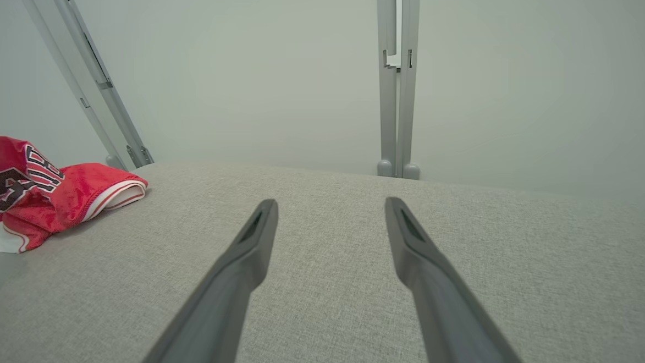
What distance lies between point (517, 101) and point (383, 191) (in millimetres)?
364

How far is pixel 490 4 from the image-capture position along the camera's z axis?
0.46 meters

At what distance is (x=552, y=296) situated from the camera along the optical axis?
0.21 metres

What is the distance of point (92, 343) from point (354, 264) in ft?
0.82

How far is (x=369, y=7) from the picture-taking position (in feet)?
1.79

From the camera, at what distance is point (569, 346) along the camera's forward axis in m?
0.18

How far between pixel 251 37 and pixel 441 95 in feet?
1.57

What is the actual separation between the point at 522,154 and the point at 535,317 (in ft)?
1.55

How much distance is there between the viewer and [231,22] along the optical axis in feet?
2.23

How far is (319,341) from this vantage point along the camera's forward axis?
0.21 metres

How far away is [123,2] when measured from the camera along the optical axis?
771 millimetres

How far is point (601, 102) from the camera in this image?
464 mm

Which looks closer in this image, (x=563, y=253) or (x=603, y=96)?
(x=563, y=253)

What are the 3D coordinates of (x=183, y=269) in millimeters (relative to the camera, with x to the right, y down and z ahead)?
(-148, 95, 288)

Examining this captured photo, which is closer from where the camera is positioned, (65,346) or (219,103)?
(65,346)

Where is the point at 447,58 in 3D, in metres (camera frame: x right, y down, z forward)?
(0.245, -0.240, 0.530)

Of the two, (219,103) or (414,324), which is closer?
(414,324)

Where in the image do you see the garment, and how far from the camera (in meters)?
[51, 192], 0.377 meters
